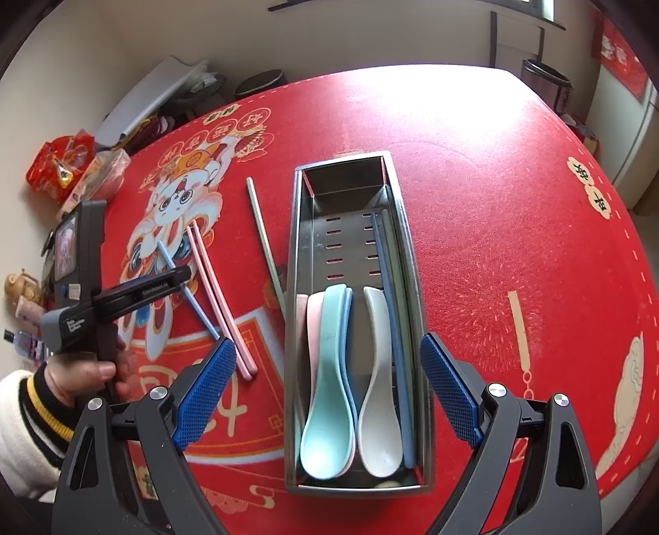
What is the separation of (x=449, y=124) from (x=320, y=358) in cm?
34.2

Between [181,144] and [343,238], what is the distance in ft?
1.573

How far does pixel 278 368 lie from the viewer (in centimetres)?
20.3

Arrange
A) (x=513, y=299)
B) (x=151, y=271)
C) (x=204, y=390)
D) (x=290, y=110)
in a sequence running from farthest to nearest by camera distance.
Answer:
(x=290, y=110), (x=151, y=271), (x=513, y=299), (x=204, y=390)

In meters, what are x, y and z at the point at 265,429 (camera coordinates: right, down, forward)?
(-0.050, 0.131, 0.181)

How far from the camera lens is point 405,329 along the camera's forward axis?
18.6 centimetres

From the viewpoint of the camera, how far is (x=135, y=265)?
0.315m

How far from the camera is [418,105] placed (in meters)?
0.313

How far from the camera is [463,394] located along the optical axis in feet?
0.231

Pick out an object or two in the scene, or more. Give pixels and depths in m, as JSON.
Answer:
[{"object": "tray", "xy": [416, 296], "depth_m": 0.160}, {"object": "mat", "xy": [494, 205], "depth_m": 0.216}]

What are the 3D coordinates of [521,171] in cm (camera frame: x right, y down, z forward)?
(24.0, -12.4, 22.3)

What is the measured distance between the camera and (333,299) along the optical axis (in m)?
0.189

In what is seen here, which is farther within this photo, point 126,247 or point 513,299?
point 126,247

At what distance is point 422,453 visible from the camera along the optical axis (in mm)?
120

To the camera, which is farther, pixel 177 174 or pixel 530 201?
pixel 177 174

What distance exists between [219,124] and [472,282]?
0.539m

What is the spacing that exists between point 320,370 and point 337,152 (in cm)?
25.9

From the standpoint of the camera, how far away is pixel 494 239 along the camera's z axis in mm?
201
